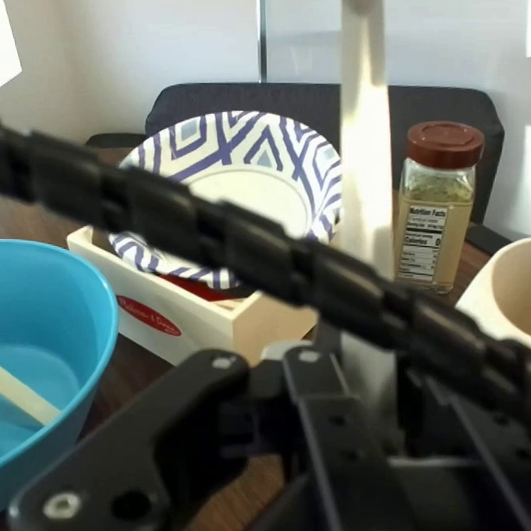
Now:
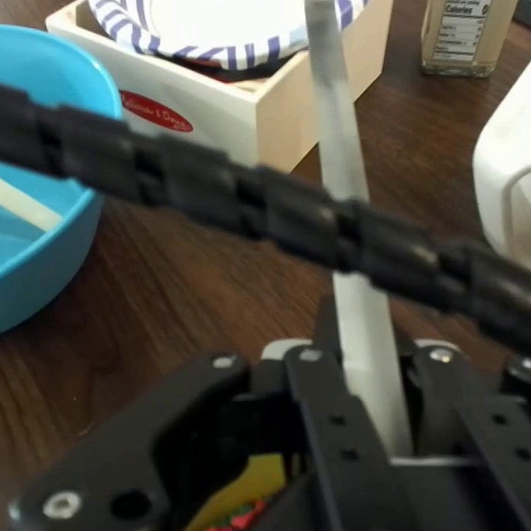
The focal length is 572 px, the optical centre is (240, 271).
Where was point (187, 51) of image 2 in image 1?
[180, 272]
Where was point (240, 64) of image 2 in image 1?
[223, 284]
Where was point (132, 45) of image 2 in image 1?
[135, 264]
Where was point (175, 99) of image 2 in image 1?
[167, 308]
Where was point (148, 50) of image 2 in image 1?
[148, 268]
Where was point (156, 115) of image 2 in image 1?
[151, 319]
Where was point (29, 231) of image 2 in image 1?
[25, 421]
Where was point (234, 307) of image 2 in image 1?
hidden
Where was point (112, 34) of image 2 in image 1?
[120, 253]
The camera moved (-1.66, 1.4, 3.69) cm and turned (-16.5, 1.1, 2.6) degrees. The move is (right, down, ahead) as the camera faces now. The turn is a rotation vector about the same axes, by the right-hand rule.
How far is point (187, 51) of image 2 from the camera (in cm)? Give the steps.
In image 1: (180, 272)
Lens distortion: small
With the camera's turn undone = (180, 272) rotated by (16.5, -1.1, -2.6) degrees = (162, 106)
Shift in y = 106 − 51 = 55 px
Pixels from centre = 106 − 271 = -165 px
Depth = (focal length × move down − pixels from centre × move ahead) / shift = (572 × 1.4 − (-165) × 3.69) / 55 = (800.8 − (-608.85)) / 55 = 1409.65 / 55 = 25.6 cm
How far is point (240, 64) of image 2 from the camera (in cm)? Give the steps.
In image 1: (223, 284)
Lens distortion: small
With the camera's turn undone = (223, 284) rotated by (16.5, -1.1, -2.6) degrees = (208, 117)
Shift in y = 117 − 64 = 53 px
Pixels from centre = 117 − 271 = -154 px
Depth = (focal length × move down − pixels from centre × move ahead) / shift = (572 × 1.4 − (-154) × 3.69) / 53 = (800.8 − (-568.26)) / 53 = 1369.06 / 53 = 25.8 cm
